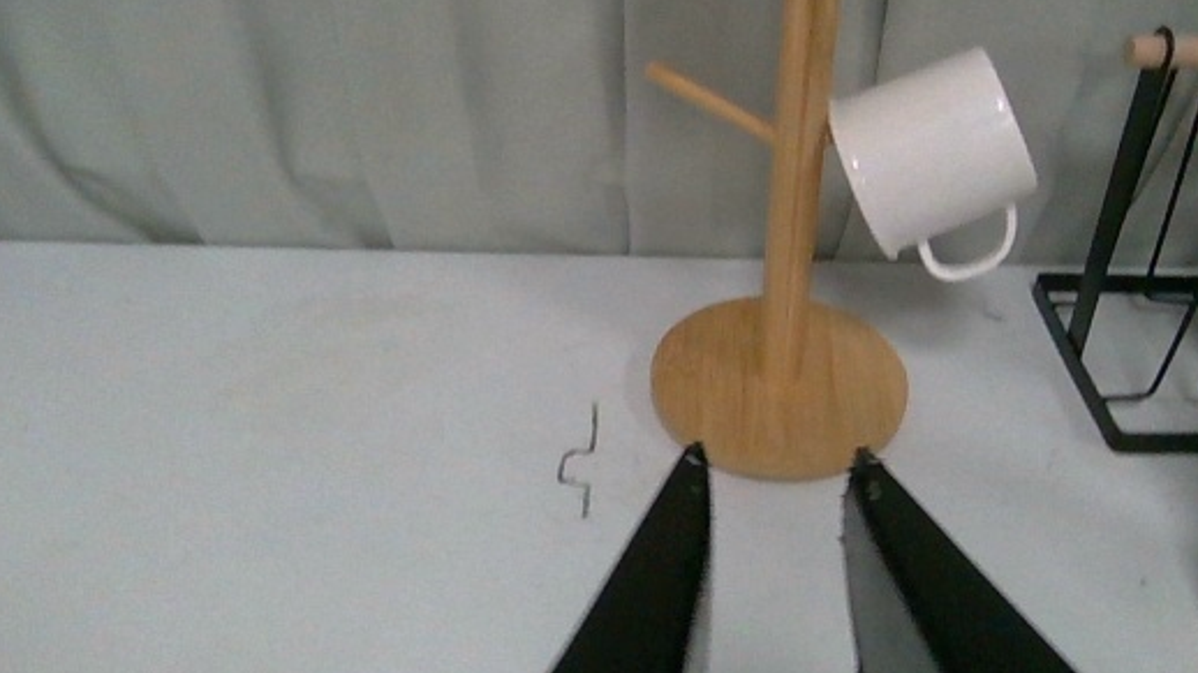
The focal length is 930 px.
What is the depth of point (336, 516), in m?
0.395
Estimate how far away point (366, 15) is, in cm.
44.5
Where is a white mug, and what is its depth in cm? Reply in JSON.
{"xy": [930, 142], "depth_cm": 35.5}
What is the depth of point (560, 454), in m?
0.425
